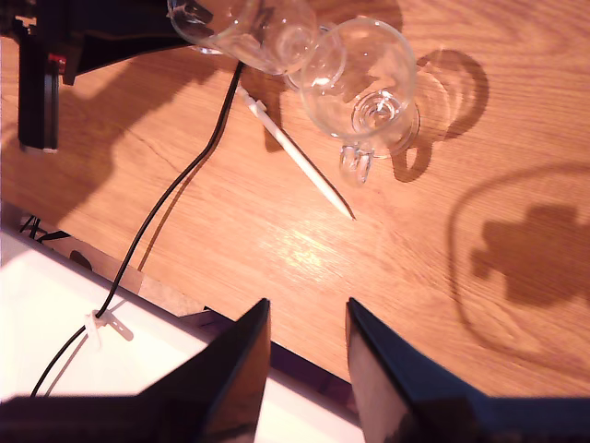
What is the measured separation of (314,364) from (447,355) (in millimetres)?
105

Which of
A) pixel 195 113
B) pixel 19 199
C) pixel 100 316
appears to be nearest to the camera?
pixel 195 113

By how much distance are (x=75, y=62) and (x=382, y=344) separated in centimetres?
20.4

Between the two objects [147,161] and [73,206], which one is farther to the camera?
[73,206]

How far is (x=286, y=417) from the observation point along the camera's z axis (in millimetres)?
355

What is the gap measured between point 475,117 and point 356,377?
25.5 cm

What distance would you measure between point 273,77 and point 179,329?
24.4cm

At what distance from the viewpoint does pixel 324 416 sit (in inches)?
13.55

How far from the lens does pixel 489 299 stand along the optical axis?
308 mm

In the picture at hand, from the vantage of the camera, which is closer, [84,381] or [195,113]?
[195,113]

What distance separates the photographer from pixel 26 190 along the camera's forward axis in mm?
444

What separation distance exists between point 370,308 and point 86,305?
28.5cm

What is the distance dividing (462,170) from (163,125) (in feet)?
0.872

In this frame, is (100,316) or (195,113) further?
(100,316)

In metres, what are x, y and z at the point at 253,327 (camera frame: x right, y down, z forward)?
(-0.012, 0.027, 0.108)

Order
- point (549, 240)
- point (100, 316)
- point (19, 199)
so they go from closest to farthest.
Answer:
point (549, 240), point (100, 316), point (19, 199)

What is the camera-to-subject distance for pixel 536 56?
29.7 cm

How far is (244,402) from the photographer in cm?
9.7

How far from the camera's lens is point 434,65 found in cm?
31.9

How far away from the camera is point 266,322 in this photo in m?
0.116

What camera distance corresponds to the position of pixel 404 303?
327 millimetres

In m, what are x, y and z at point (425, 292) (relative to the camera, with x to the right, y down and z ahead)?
(0.096, 0.054, 0.322)

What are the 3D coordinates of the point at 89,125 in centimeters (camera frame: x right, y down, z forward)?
(-20.9, -9.6, 41.8)
